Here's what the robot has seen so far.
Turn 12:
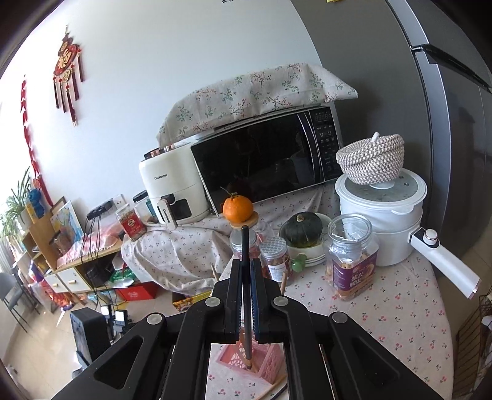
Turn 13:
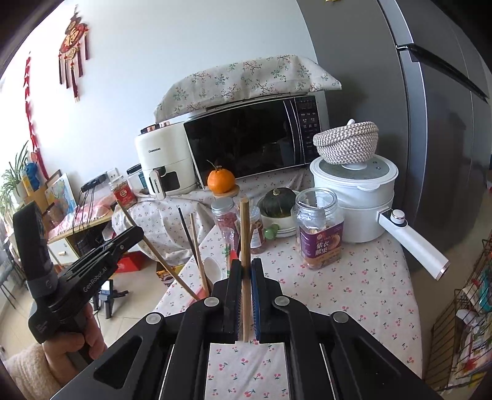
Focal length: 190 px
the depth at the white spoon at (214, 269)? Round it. 0.32 m.
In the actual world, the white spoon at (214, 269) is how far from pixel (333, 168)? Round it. 0.36 m.
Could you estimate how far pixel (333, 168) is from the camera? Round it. 0.42 m.
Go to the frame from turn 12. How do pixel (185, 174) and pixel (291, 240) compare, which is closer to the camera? Pixel (291, 240).
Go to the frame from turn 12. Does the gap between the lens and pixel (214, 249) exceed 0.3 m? Yes.
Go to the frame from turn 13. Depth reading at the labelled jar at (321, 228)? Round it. 0.35 m.
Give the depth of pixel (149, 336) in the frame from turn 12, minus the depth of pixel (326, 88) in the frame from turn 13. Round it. -0.39 m.
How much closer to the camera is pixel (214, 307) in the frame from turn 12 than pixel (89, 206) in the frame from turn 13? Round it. 0.74 m.
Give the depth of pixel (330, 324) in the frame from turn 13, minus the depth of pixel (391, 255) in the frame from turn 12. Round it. -0.26 m.
